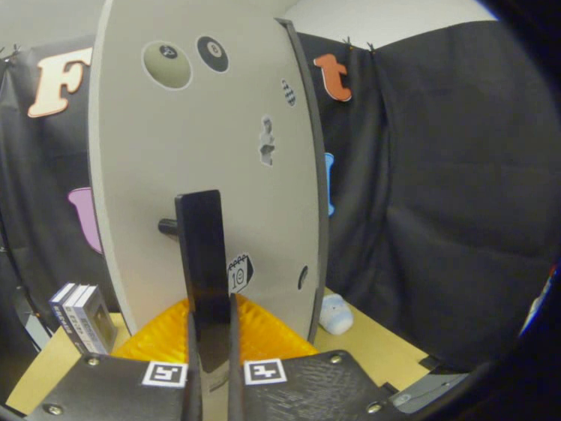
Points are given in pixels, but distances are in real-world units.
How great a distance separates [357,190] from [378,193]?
0.147 m

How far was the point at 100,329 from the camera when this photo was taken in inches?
19.74

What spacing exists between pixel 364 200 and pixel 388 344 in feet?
2.454

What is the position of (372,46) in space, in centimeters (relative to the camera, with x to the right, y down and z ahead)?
(62.6, -105.5, 105.3)

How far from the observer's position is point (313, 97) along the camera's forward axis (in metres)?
0.388

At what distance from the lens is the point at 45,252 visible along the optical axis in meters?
0.580

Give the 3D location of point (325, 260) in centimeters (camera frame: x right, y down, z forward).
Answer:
(8.5, 10.5, 44.2)

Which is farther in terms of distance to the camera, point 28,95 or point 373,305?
point 373,305

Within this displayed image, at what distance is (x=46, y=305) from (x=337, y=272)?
4.423ft

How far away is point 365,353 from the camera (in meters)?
0.584

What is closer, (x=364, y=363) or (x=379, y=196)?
(x=364, y=363)

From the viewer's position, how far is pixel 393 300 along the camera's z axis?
1222 mm

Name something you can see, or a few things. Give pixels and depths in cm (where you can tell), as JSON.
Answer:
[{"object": "pale cabinet door", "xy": [198, 146]}, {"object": "dark edge strip", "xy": [321, 178], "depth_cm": 41.1}, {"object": "wooden table", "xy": [370, 349], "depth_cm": 59.7}]

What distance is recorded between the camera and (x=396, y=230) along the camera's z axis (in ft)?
3.934

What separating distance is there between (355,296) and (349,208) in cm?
61.1

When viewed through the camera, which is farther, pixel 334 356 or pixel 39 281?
pixel 39 281

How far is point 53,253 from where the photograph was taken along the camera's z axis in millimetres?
600

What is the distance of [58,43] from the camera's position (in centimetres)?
43.0
